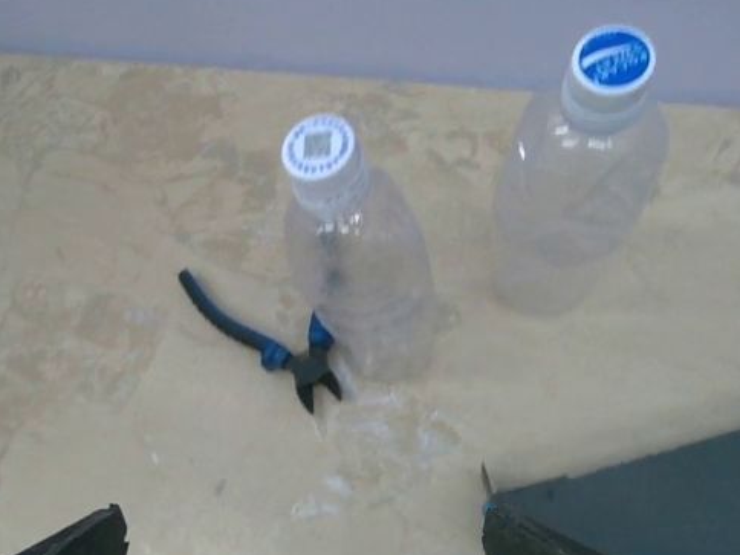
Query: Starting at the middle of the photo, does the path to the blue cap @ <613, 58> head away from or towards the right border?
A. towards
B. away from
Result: A
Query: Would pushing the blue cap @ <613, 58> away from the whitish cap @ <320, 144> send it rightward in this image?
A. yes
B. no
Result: A
